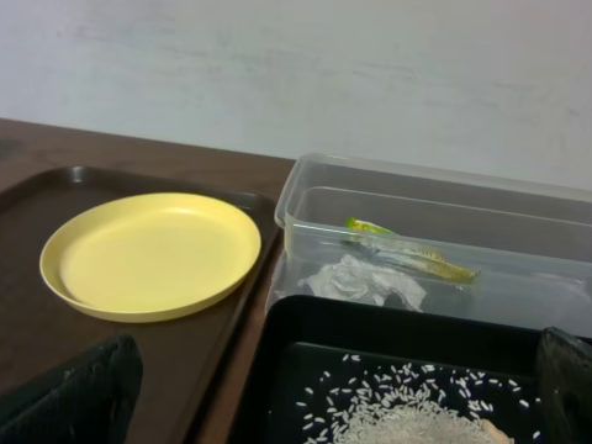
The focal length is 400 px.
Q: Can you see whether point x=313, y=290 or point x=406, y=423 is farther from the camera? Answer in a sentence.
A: I think point x=313, y=290.
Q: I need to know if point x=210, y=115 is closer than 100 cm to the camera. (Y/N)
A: Y.
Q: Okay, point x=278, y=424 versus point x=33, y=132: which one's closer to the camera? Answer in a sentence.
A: Point x=278, y=424 sits closer.
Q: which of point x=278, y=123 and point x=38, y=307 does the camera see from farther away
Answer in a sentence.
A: The more distant is point x=278, y=123.
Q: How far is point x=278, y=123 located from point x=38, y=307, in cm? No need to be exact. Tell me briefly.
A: roughly 38 cm
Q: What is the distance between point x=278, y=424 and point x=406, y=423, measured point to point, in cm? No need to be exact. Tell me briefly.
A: Around 8 cm, point to point.
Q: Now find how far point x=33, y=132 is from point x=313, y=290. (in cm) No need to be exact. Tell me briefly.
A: About 55 cm, straight-line.
